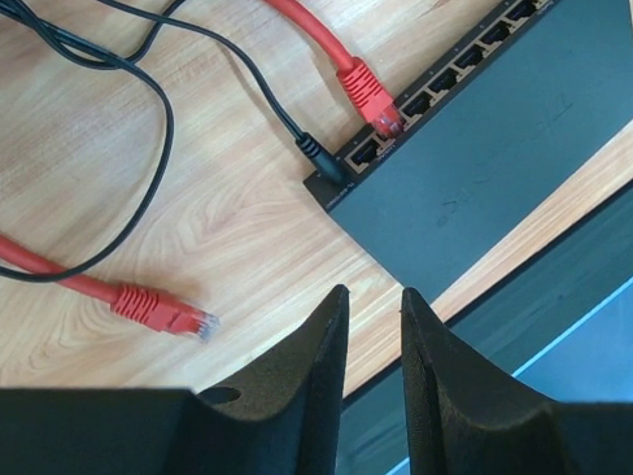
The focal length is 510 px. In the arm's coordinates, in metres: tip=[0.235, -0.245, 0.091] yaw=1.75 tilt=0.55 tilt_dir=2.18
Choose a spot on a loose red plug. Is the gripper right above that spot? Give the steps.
Loose red plug: at (155, 308)
Where the gripper would land: (276, 171)
Error right in the picture: about -0.059 m
Error up in the picture: about -0.040 m
Picture right, in the arm's axes = (cos(yaw), sin(yaw)) = (cos(1.75), sin(1.75)) = (-0.178, 0.984)
Picture up, in the arm's axes = (-sin(yaw), cos(yaw)) = (-0.984, -0.178)
Move = error right * picture right + error up * picture up = -0.059 * (-0.178, 0.984) + (-0.040) * (-0.984, -0.178) = (0.050, -0.051) m
Target = tip + move = (0.235, -0.245) + (0.050, -0.051) = (0.285, -0.296) m
Length of the move = sqrt(0.050^2 + (-0.051)^2) = 0.071 m
Lined up (within 0.02 m)? 0.071 >= 0.02, so no
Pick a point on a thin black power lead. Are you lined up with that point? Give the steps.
Thin black power lead: at (318, 160)
Where the gripper would land: (276, 171)
Error right in the picture: about 0.012 m
Error up in the picture: about 0.011 m
Picture right, in the arm's axes = (cos(yaw), sin(yaw)) = (cos(1.75), sin(1.75)) = (-0.178, 0.984)
Picture up, in the arm's axes = (-sin(yaw), cos(yaw)) = (-0.984, -0.178)
Move = error right * picture right + error up * picture up = 0.012 * (-0.178, 0.984) + 0.011 * (-0.984, -0.178) = (-0.013, 0.010) m
Target = tip + move = (0.235, -0.245) + (-0.013, 0.010) = (0.222, -0.235) m
Length of the move = sqrt((-0.013)^2 + 0.010^2) = 0.016 m
Lined up (within 0.02 m)? 0.016 < 0.02, so yes
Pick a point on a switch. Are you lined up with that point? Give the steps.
Switch: at (506, 122)
Where the gripper would land: (276, 171)
Error right in the picture: about 0.099 m
Error up in the picture: about 0.010 m
Picture right, in the arm's axes = (cos(yaw), sin(yaw)) = (cos(1.75), sin(1.75)) = (-0.178, 0.984)
Picture up, in the arm's axes = (-sin(yaw), cos(yaw)) = (-0.984, -0.178)
Move = error right * picture right + error up * picture up = 0.099 * (-0.178, 0.984) + 0.010 * (-0.984, -0.178) = (-0.027, 0.096) m
Target = tip + move = (0.235, -0.245) + (-0.027, 0.096) = (0.208, -0.149) m
Length of the move = sqrt((-0.027)^2 + 0.096^2) = 0.100 m
Lined up (within 0.02 m)? 0.100 >= 0.02, so no
